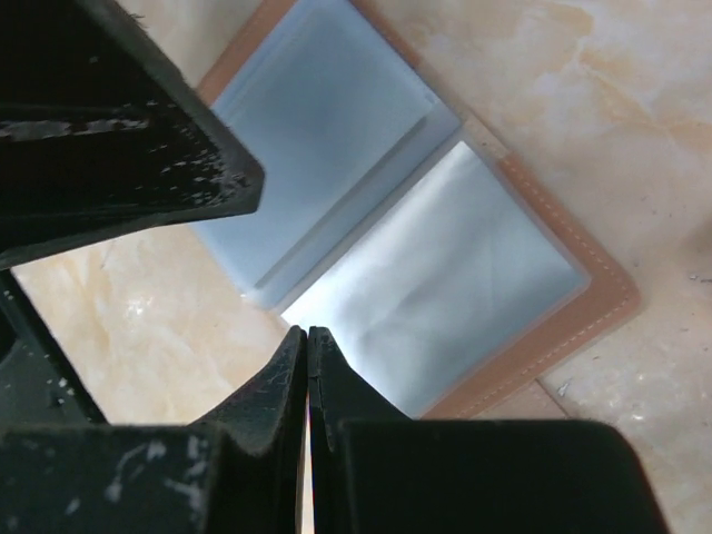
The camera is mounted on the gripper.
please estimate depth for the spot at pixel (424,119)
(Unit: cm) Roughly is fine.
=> Roughly 15 cm from the viewpoint.
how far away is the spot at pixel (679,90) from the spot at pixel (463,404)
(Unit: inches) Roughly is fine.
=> It comes to 4 in.
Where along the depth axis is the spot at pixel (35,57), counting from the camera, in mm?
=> Estimated at 73 mm.
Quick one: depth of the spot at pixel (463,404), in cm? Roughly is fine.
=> I'd say 17 cm.
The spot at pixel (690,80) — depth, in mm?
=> 139 mm from the camera.
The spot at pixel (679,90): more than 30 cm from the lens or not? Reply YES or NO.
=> NO.
